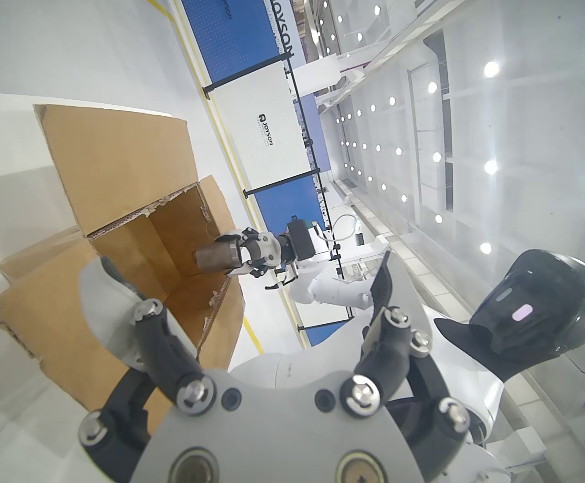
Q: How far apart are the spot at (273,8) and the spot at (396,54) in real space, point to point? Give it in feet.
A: 15.6
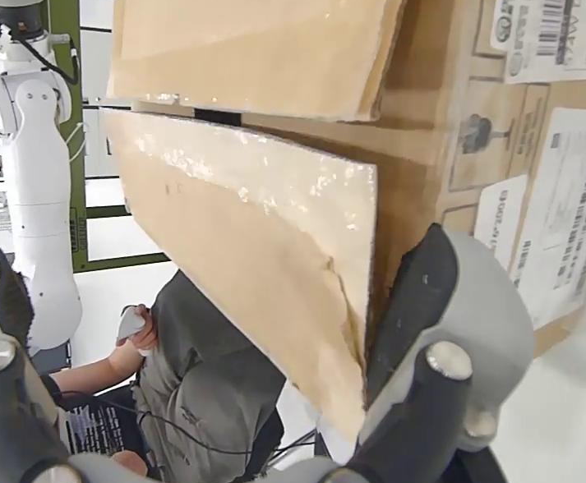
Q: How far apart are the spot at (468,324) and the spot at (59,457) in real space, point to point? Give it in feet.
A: 0.3
